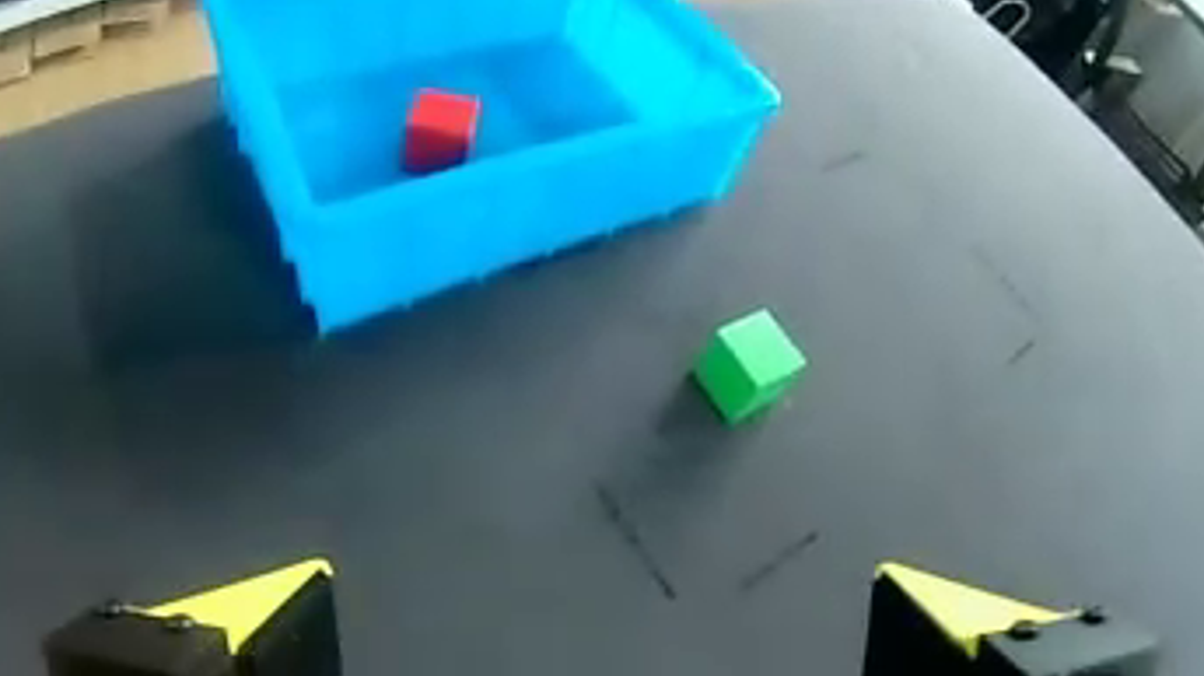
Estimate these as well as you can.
If x runs from the photo's left edge rightward, is the green cube seen at (750,362)'s x minus the red cube seen at (439,134)'s x positive?
A: yes
B: no
A: yes
If a visual-servo error is the green cube seen at (750,362)'s pixel position minus the red cube seen at (439,134)'s, does the x part of that error point left or right?
A: right
B: left
A: right
For a loop over y counting down from height-1 in top-left-origin pixel coordinates, which is reached first, the green cube seen at (750,362) or the red cube seen at (439,134)?
A: the red cube
B: the green cube
B: the green cube
If y counts upward from the bottom of the image, does max(y of the red cube seen at (439,134), y of the green cube seen at (750,362)) equal the y of the red cube seen at (439,134)?
A: yes
B: no
A: yes
